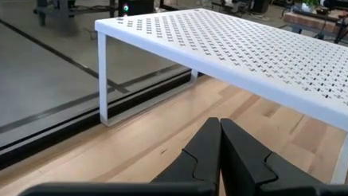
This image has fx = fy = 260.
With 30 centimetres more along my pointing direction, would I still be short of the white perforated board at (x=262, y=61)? No
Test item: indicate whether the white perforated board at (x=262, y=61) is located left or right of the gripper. right
